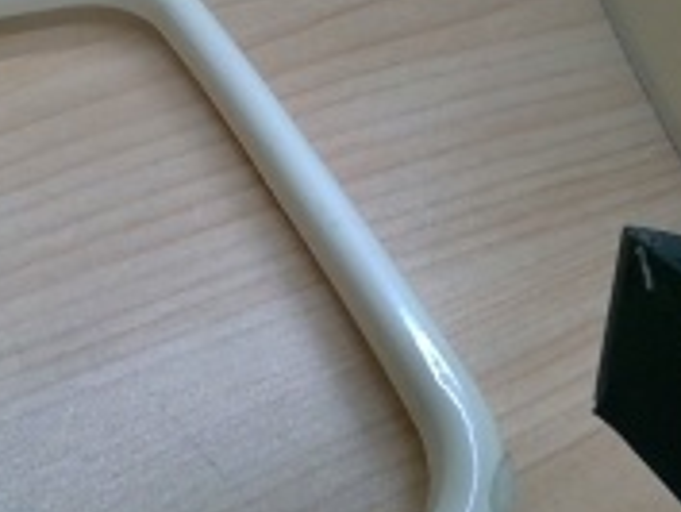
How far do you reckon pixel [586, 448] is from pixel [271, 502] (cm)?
Around 5.4 cm
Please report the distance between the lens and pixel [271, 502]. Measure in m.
Around 0.130 m
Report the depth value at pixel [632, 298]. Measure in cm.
Around 9.6 cm
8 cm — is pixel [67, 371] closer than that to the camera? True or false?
False
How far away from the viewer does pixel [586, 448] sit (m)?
Around 0.148 m
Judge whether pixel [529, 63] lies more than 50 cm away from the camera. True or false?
False
